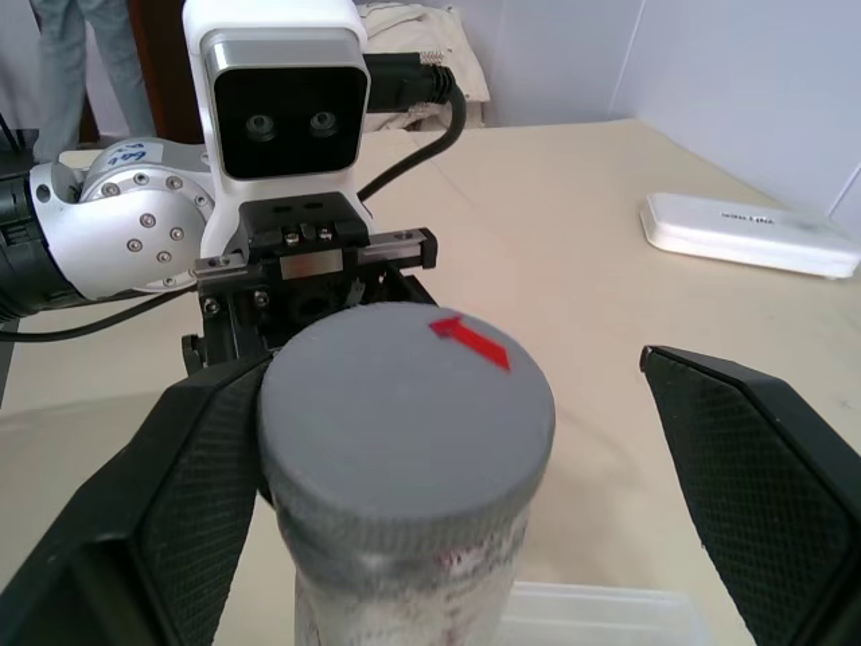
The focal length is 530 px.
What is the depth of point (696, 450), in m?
0.085
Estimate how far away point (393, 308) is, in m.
0.105
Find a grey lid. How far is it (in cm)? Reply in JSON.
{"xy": [405, 444], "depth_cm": 8.0}
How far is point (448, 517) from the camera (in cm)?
7.1
